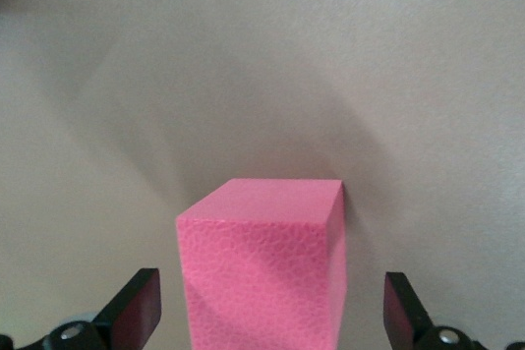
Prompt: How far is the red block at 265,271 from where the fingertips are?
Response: About 25 mm

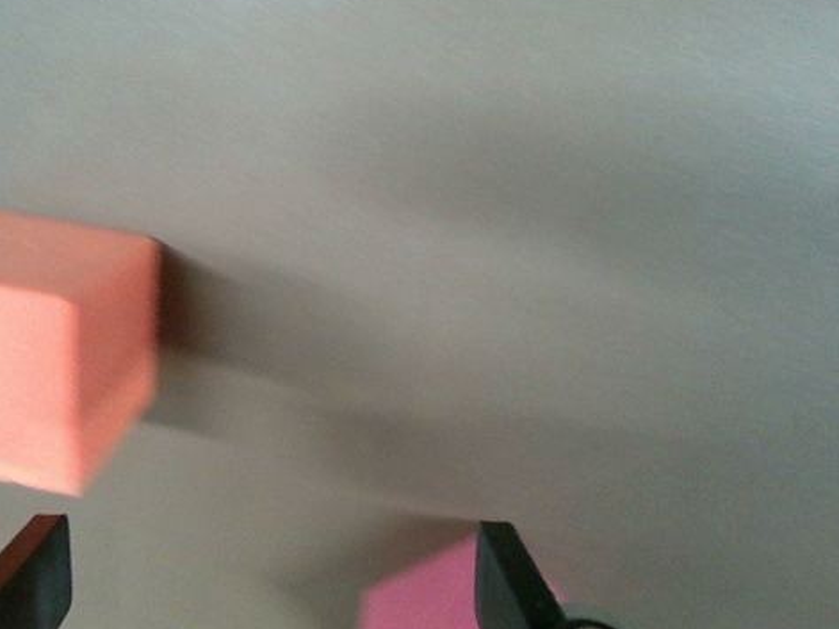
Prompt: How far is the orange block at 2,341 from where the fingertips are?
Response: About 87 mm

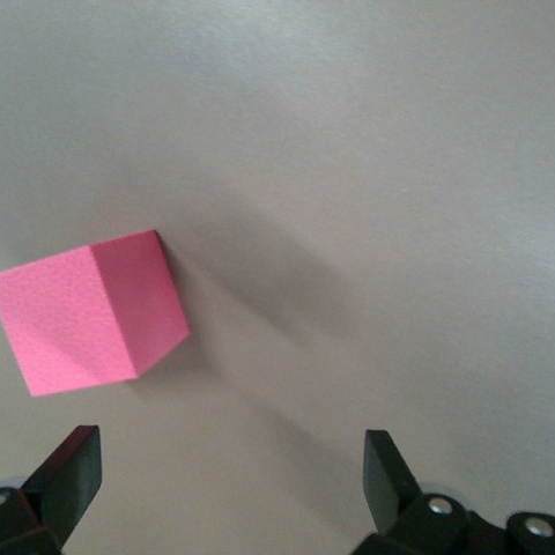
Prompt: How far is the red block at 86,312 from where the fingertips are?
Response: About 85 mm

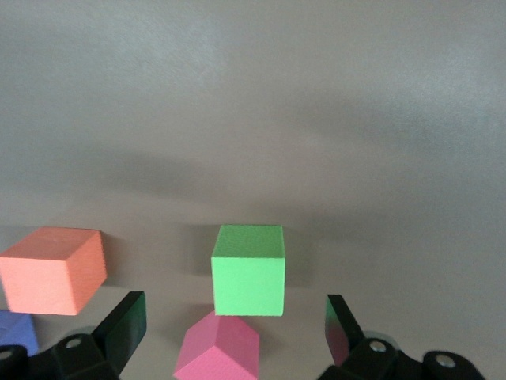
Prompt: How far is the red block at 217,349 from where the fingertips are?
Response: About 154 mm

